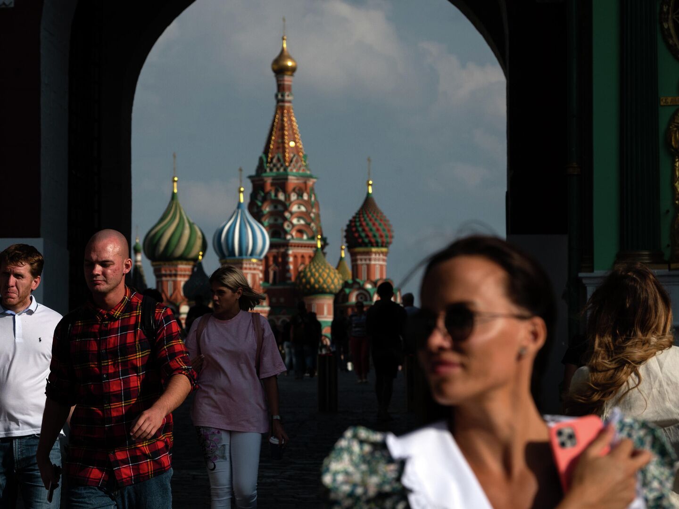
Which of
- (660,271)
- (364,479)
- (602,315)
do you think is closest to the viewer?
(364,479)

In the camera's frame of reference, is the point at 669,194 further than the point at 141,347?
Yes

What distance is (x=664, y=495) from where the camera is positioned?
81.0 inches

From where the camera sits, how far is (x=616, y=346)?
4096mm

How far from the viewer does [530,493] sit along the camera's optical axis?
6.69ft

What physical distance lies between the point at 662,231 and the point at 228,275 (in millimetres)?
5743

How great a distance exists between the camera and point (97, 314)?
4.90 meters

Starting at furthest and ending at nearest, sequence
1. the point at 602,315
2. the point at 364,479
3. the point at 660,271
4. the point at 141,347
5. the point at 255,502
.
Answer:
the point at 660,271 → the point at 255,502 → the point at 141,347 → the point at 602,315 → the point at 364,479

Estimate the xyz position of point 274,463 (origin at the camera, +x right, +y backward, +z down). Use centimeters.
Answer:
(-54, -1062, 172)

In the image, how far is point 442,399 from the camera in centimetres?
203

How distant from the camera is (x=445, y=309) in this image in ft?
6.76

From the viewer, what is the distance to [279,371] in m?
6.53

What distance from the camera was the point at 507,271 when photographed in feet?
6.90

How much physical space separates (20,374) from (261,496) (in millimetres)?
3550

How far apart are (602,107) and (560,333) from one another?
10.8ft

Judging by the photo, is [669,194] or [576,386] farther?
[669,194]

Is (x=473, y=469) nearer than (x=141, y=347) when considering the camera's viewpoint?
Yes

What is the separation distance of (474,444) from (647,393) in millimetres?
2187

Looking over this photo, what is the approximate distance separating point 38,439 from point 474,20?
13.0 metres

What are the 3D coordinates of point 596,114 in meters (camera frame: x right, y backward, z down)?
(2.23, -11.29, -1.22)

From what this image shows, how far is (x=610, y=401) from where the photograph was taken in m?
4.11

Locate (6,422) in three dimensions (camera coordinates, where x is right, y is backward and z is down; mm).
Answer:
(-1387, -5326, 698)

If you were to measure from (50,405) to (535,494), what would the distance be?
10.6 feet
